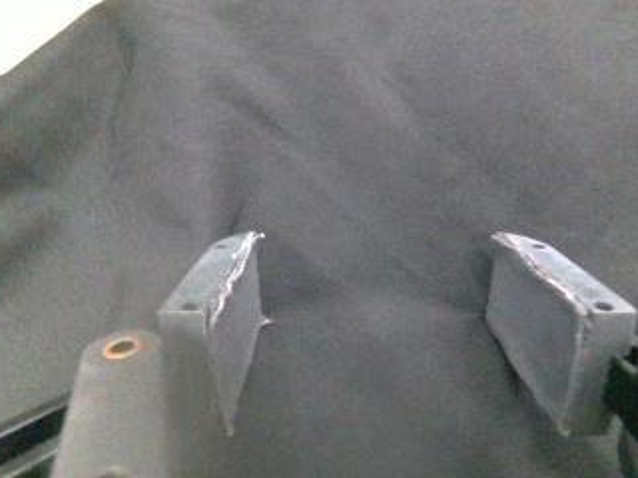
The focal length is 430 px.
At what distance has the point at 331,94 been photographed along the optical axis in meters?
0.14

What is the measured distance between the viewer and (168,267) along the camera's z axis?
0.12 meters

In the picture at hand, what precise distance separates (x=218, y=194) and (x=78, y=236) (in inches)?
1.68

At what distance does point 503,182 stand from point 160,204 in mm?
102

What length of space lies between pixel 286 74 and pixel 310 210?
2.20 inches

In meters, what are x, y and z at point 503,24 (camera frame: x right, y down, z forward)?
(0.071, -0.083, 0.163)

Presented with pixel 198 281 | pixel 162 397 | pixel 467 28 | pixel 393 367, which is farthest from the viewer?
pixel 467 28

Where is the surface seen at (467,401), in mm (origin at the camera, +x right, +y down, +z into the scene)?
(34, 37, 97)

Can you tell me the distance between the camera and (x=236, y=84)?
151 mm

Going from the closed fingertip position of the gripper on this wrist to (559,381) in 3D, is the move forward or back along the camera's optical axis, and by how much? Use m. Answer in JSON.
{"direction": "back", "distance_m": 0.039}

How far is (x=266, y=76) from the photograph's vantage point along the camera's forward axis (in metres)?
0.15

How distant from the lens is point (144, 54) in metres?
0.17

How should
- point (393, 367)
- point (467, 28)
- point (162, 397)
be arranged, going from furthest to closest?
point (467, 28) → point (393, 367) → point (162, 397)

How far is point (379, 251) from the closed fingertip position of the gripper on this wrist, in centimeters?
1.0

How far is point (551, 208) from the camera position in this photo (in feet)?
0.40

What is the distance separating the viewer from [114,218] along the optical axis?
0.13m

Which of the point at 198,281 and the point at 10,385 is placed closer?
the point at 198,281

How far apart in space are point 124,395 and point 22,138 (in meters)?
0.13

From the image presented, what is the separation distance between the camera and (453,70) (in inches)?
5.91

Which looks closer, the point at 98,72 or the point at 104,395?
the point at 104,395

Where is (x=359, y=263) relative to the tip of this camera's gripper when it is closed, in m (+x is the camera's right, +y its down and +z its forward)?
(-0.002, 0.000, 0.008)

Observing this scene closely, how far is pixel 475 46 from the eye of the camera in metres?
0.16

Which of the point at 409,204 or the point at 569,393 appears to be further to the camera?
the point at 409,204

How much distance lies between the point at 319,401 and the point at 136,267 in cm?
6.3

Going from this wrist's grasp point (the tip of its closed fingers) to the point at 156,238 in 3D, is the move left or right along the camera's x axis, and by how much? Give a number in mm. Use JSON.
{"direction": "left", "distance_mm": 60}

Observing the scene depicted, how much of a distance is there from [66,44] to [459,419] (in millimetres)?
185

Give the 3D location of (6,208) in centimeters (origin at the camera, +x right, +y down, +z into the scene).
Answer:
(-9.6, -1.0, 13.6)
